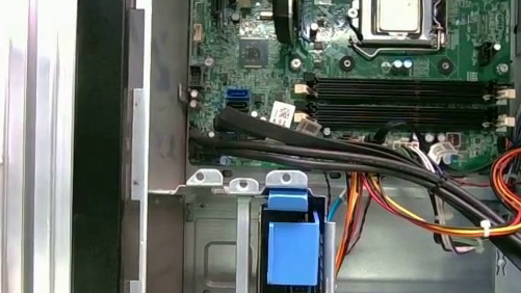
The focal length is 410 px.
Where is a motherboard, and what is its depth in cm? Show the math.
Position in the image: (344, 38)
Opposite edges: (190, 55), (510, 55)
Size in pixels = 510 - 190 = 320 px
True size ≈ 24.5 cm
Distance from the camera = focal length · true size / size in pixels = 410 · 24.5 / 320 = 31.4 cm
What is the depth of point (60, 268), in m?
0.332
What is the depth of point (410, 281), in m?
0.329
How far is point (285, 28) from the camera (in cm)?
26.5
